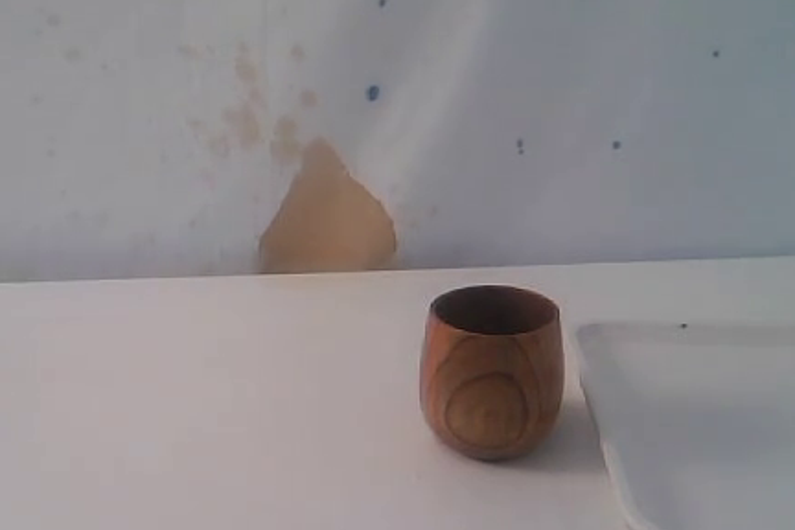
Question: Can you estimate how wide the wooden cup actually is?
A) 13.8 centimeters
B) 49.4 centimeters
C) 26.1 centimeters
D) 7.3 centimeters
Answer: D)

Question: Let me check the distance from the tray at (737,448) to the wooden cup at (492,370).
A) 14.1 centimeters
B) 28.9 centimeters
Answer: A)

